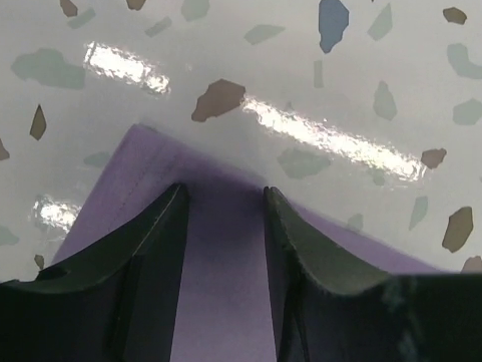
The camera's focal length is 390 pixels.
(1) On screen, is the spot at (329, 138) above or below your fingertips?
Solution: above
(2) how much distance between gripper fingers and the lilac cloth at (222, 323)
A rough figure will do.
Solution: 6 cm
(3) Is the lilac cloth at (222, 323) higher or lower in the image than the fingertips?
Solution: lower
